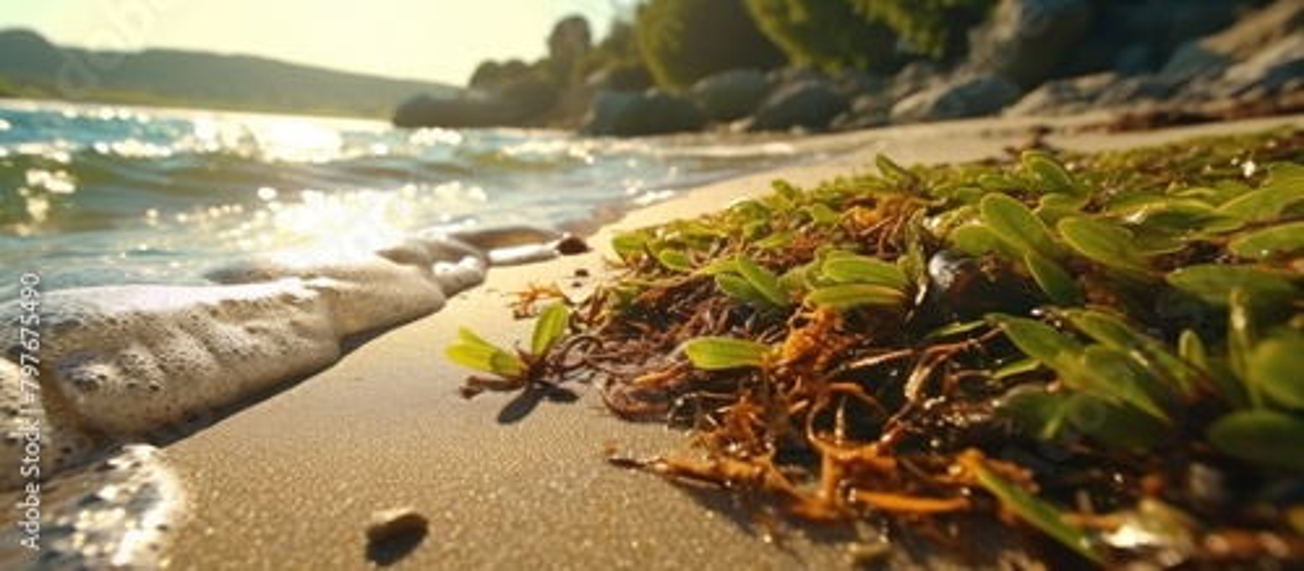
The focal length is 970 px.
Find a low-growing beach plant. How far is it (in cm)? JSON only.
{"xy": [512, 358], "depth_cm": 62.6}
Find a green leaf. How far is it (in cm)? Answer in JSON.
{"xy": [1135, 348], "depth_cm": 41.7}
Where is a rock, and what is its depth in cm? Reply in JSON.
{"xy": [958, 100], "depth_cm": 465.6}
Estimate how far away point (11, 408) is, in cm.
55.6
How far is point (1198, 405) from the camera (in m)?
0.386
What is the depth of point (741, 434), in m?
0.492
